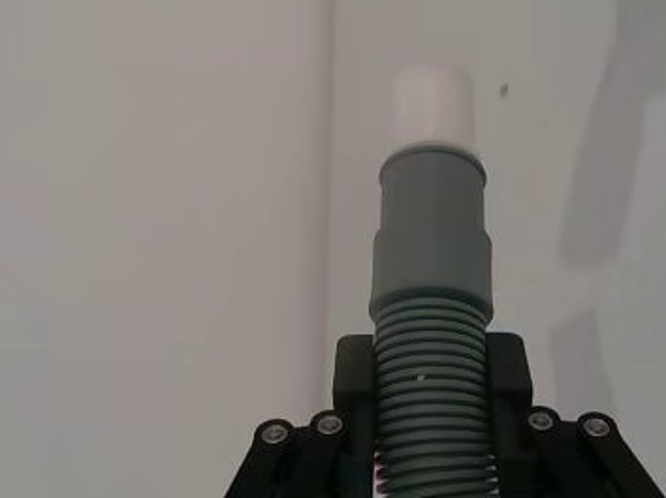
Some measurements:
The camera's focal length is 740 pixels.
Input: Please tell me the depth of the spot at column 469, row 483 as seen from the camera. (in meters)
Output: Approximately 0.129 meters
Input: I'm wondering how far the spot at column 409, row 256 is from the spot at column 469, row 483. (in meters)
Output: Approximately 0.045 meters
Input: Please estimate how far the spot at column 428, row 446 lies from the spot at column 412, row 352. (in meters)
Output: Approximately 0.018 meters
